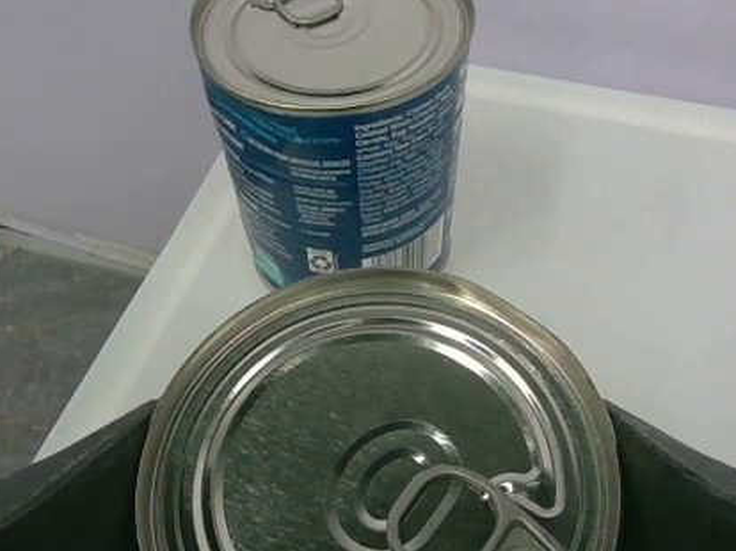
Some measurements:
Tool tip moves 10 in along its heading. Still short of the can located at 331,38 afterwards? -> nope
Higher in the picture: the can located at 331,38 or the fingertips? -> the can located at 331,38
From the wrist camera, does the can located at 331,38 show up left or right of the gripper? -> left
